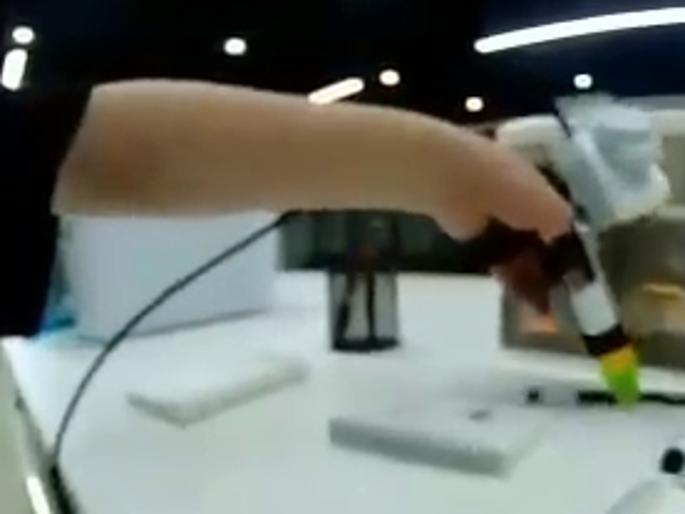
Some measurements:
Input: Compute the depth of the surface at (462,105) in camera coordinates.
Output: 537.8 cm.
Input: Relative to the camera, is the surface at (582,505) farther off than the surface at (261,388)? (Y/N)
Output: N.
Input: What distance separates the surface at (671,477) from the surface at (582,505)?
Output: 5.6 cm.
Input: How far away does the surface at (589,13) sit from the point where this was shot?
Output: 356.8 cm.
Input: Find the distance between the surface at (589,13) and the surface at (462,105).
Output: 194.4 cm.
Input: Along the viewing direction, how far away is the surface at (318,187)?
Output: 30.4 cm.
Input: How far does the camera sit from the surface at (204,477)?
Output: 26.8 cm.
